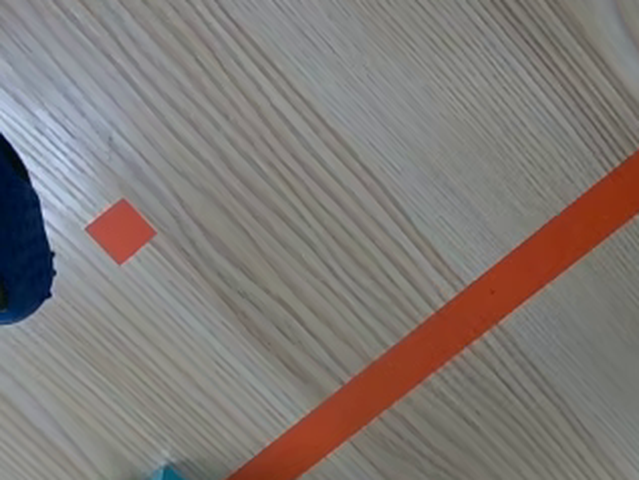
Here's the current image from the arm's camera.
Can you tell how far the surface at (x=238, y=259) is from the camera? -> About 309 millimetres
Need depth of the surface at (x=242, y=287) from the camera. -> About 312 millimetres
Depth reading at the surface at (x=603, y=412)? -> About 331 millimetres
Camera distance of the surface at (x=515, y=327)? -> About 319 millimetres
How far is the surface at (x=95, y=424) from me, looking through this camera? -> About 325 millimetres
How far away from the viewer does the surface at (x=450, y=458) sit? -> About 334 millimetres
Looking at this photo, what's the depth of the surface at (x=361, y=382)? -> About 323 millimetres
